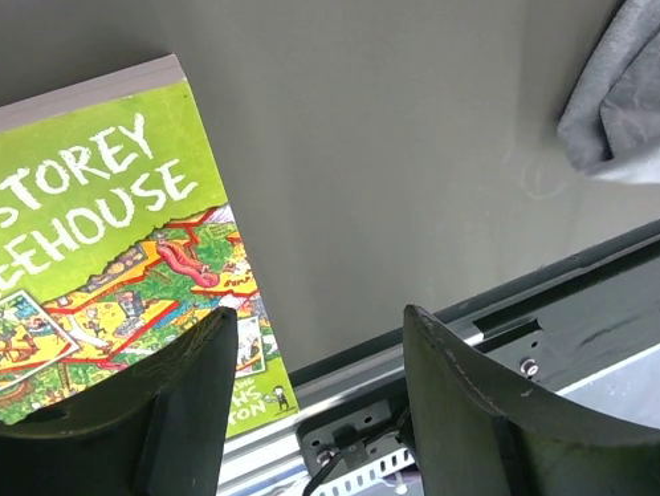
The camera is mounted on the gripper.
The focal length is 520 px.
- i need the depth for pixel x=455, y=98
Tell me briefly.
- 260 millimeters, roughly.
- i need the depth for pixel x=297, y=23
Tell me briefly.
- 210 millimeters, roughly.
- i need the depth for pixel x=611, y=421
Tell me briefly.
- 74 millimeters, roughly.
- i need the depth for pixel x=31, y=151
Tell me briefly.
- 171 millimeters, roughly.
